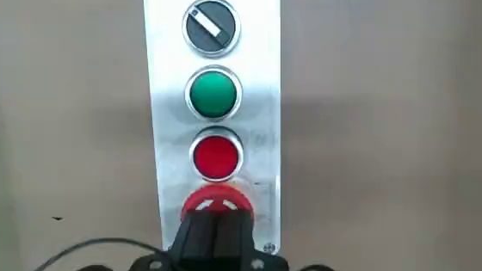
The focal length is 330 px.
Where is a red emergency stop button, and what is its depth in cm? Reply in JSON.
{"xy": [217, 206], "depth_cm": 16.6}
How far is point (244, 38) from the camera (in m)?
0.174
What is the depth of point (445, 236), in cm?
26.9
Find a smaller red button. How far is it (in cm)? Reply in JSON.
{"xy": [217, 156], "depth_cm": 17.5}
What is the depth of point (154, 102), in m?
0.180
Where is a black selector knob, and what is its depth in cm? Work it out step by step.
Location: (212, 26)
Edges: (185, 27), (237, 27)
Span in pixels = 237 - 185 = 52 px
Physical span ≈ 2.6 cm
Distance from the camera = focal length · physical span / span in pixels = 330 · 2.6 / 52 = 16.5 cm
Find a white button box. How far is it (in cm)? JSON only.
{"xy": [257, 69], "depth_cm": 17.7}
